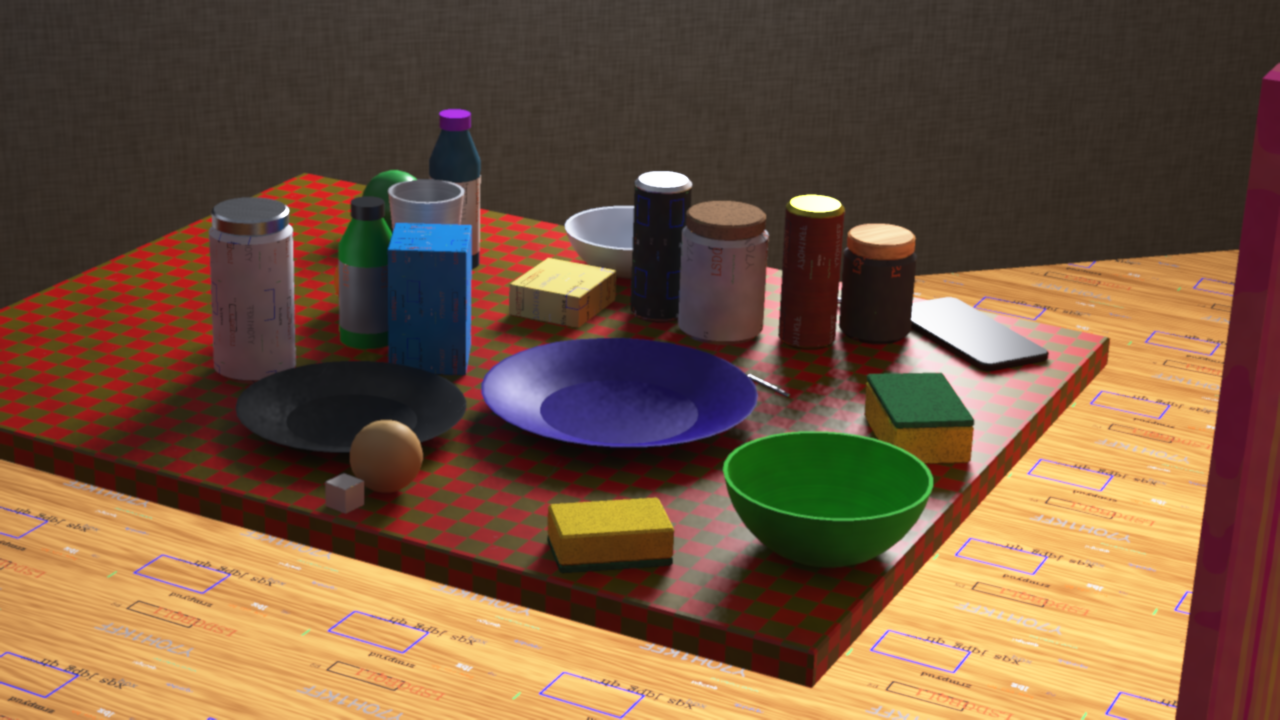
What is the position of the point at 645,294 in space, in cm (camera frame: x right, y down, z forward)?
(0.5, -6.1, 222.2)

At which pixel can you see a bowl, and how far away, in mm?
[826,491], 1858 mm

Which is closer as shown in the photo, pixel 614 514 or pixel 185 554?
pixel 614 514

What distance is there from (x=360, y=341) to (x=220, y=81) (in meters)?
2.444

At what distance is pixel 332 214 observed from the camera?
98.00 inches

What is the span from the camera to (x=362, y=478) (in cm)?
185.4

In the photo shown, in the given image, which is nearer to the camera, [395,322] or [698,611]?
[698,611]

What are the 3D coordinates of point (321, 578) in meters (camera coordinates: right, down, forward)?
(-0.499, 0.342, 3.728)

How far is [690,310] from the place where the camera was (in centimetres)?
218.3

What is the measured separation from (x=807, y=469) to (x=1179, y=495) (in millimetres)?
2399

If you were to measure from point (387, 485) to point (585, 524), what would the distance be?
0.181 meters

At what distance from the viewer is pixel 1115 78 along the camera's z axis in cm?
506.1

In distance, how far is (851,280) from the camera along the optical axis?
2.185 meters

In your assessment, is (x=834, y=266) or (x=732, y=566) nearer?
(x=732, y=566)

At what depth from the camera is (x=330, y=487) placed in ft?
6.032

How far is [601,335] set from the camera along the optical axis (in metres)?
2.199

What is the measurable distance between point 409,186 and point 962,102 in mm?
2861

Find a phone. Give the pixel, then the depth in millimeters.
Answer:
[974,335], 2208 millimeters

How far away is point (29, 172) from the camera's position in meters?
4.431
